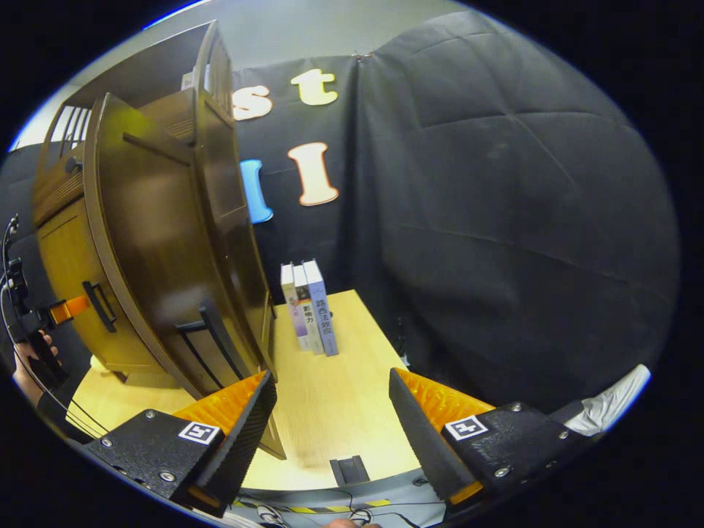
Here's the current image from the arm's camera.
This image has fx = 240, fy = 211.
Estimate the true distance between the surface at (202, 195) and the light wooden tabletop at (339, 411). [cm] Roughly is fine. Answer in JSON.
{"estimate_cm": 53}
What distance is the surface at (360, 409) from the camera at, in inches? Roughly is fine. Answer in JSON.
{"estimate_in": 16}
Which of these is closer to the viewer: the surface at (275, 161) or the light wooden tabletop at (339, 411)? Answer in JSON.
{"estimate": "light wooden tabletop at (339, 411)"}
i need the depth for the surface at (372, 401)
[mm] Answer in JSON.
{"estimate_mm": 423}
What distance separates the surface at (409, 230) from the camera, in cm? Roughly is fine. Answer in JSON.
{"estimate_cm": 83}
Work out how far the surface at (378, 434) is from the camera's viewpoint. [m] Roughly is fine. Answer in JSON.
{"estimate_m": 0.34}
